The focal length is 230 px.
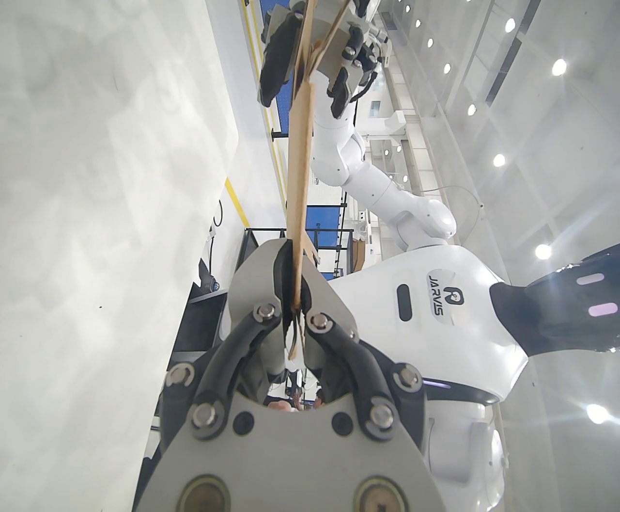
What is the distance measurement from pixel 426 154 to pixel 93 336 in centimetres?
627.6

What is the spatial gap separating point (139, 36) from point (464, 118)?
571.1 centimetres

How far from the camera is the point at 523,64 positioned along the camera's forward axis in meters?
3.009

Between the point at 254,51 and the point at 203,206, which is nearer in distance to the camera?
the point at 203,206

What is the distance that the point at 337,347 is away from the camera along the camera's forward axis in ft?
0.253

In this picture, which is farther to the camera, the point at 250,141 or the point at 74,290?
the point at 250,141

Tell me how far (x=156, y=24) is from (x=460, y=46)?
20.268 ft

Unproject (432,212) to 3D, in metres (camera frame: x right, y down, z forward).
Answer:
(0.327, -0.115, 0.545)

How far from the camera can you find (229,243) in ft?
6.678

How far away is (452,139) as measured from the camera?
4.366 meters

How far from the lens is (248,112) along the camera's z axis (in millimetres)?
2414

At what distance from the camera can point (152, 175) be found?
0.323m

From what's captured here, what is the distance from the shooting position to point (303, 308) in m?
0.106

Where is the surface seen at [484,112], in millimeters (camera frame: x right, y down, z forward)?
(3244, -2536, 3736)

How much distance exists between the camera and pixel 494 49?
3.356 meters

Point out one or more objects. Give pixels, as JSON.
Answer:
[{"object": "carton", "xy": [301, 160]}]

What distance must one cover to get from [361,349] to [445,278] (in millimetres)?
408

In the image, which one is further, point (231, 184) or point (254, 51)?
point (254, 51)
